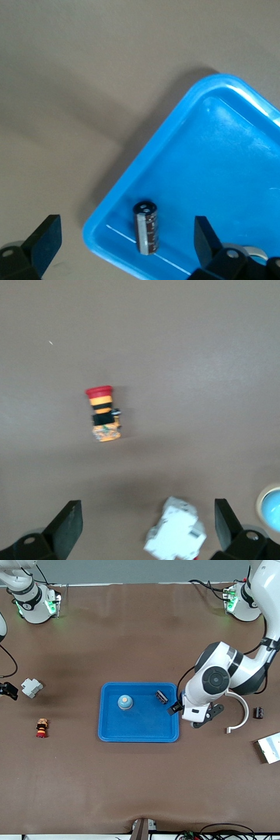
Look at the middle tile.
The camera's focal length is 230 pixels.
<question>I need to center on the red-capped push button seen at (104,414). Shift left or right?</question>
<answer>left</answer>
<question>I need to center on the breaker seen at (176,534). Shift left or right?</question>
<answer>right</answer>
<question>Tell me the along-axis distance from the gripper's tips to the breaker seen at (176,534). Answer in m. Number only.</question>
<answer>0.136</answer>
<question>Say whether I should move up or down, in my camera's view, to point at the breaker seen at (176,534).</question>
<answer>down</answer>
<question>What forward distance along the gripper's axis separates the fingertips from the red-capped push button seen at (104,414), in m? Number only.</question>
<answer>0.159</answer>
